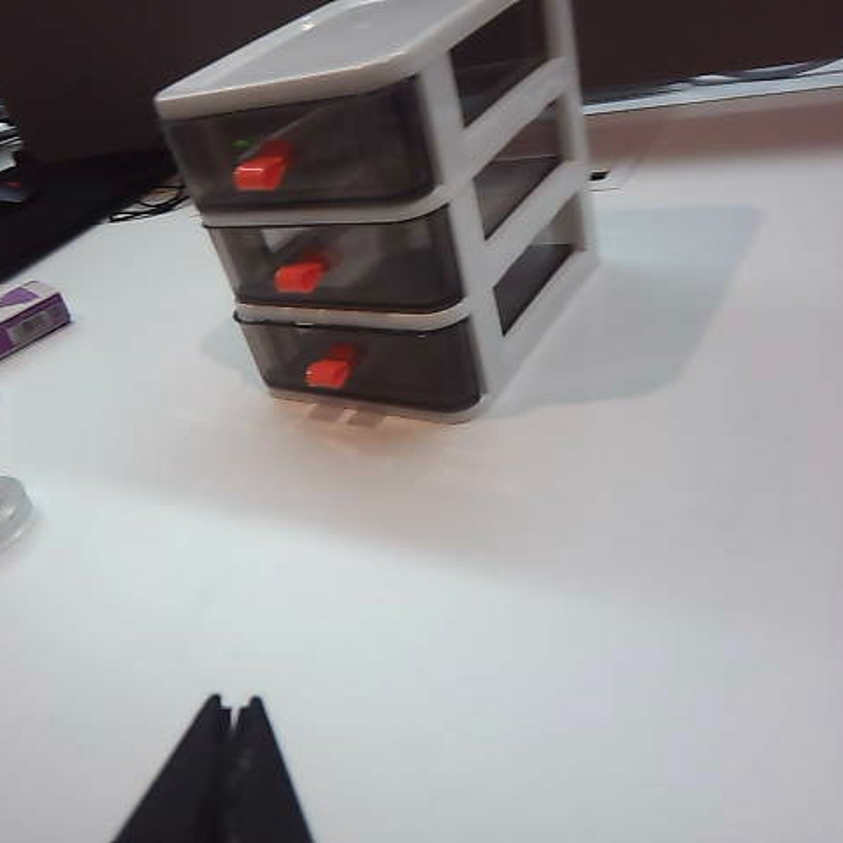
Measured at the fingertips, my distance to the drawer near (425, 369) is 11 in.
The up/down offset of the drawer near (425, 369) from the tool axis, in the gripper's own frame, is 3 in down.
